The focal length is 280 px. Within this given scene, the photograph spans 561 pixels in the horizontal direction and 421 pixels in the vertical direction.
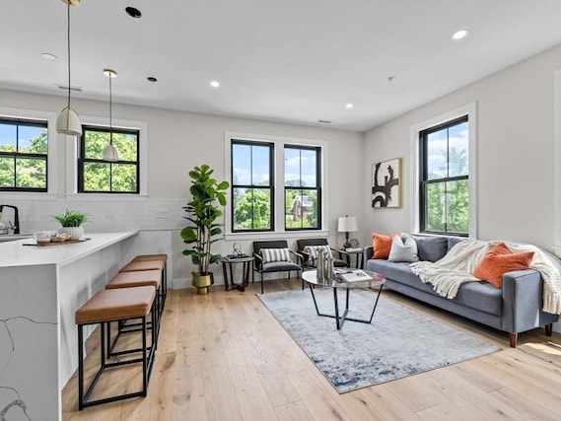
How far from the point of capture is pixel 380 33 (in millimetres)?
2566

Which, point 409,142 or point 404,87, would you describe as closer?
point 404,87

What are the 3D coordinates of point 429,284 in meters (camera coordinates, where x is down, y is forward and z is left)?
(0.84, 3.21, -1.69)

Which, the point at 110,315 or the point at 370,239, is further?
the point at 370,239

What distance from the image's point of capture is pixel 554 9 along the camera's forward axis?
2271mm

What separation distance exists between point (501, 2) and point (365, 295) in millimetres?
3326

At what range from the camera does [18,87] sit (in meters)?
3.56

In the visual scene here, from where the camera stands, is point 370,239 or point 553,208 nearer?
point 553,208

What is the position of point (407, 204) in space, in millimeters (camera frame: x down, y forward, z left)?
(-99, 4645, -2097)

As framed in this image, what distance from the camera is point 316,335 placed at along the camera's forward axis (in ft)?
8.72

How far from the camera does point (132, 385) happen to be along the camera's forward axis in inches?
75.9

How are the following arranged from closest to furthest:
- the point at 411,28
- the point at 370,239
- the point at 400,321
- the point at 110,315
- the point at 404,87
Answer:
the point at 110,315, the point at 411,28, the point at 400,321, the point at 404,87, the point at 370,239

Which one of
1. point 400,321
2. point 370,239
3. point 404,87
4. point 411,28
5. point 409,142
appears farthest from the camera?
point 370,239

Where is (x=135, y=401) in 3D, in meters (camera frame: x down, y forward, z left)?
(1.22, 1.76, 0.92)

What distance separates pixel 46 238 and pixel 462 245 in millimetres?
4275

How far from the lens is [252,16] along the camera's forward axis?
91.6 inches

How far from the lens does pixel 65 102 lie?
12.7ft

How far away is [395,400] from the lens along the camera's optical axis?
177 centimetres

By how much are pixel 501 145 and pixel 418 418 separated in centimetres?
313

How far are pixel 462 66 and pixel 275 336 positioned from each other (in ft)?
11.7

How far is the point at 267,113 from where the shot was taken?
4.60m

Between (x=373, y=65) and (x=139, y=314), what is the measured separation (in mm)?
3306

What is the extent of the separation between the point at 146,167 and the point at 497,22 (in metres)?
4.41
